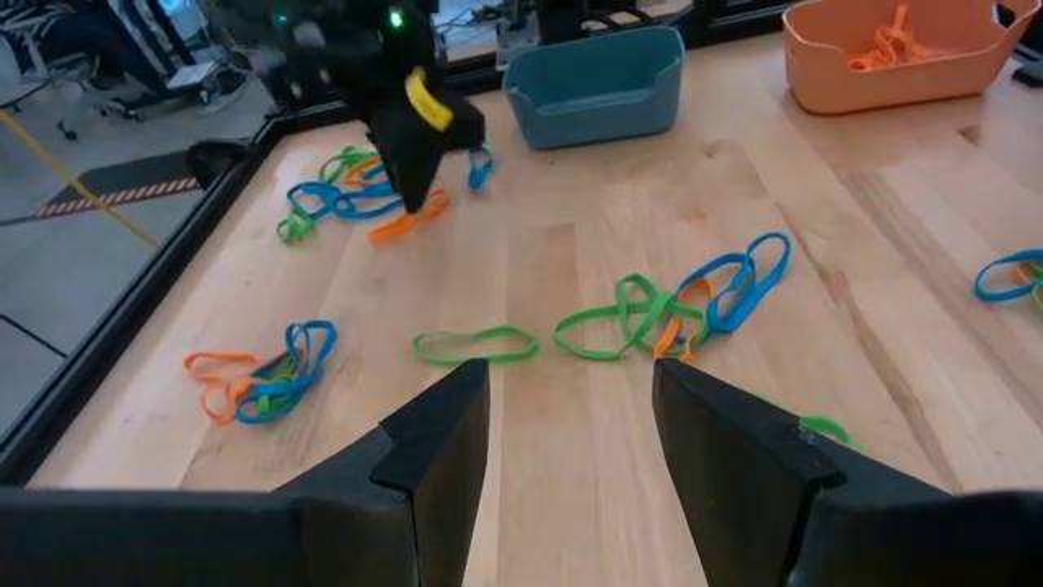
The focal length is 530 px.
<question>Does moving the orange basket at (882, 54) to the image centre require increasing its x-coordinate?
A: yes
B: no</question>
<answer>B</answer>
<question>Say the orange basket at (882, 54) is blown leftward. Does it drift toward the edge or the middle of the image?
A: the edge
B: the middle</question>
<answer>B</answer>
